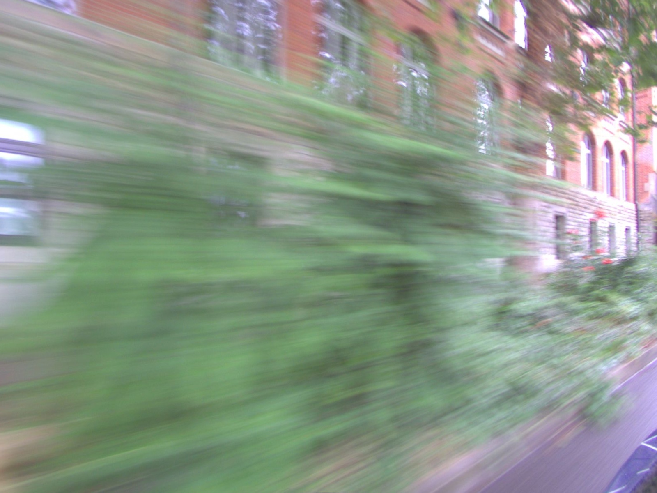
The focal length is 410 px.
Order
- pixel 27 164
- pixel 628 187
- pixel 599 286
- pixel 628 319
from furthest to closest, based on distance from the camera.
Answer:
pixel 628 187 > pixel 599 286 > pixel 628 319 > pixel 27 164

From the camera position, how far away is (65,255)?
162cm

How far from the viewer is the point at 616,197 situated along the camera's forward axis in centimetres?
2157

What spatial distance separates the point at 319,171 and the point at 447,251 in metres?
1.03

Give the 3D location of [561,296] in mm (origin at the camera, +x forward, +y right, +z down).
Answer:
(7297, 4154, 864)

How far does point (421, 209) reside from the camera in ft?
9.71

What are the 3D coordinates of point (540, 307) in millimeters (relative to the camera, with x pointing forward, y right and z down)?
(6167, 3206, 878)

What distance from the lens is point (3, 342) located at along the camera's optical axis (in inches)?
52.3

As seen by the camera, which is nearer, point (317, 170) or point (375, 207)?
point (317, 170)

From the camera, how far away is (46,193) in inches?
46.3

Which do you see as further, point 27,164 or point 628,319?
point 628,319

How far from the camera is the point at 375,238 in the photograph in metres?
2.89

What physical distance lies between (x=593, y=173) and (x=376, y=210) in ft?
73.3

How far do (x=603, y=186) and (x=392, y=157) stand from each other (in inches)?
889

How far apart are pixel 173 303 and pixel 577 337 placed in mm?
7261

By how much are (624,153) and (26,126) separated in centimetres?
2934

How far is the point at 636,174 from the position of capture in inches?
947

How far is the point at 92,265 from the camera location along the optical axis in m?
1.47

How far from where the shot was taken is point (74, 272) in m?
1.35

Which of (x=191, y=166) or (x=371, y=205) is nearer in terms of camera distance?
(x=191, y=166)

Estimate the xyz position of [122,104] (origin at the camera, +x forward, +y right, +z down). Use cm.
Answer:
(146, -74, -49)

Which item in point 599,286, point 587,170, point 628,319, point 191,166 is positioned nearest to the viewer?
point 191,166

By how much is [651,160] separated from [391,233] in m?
28.5
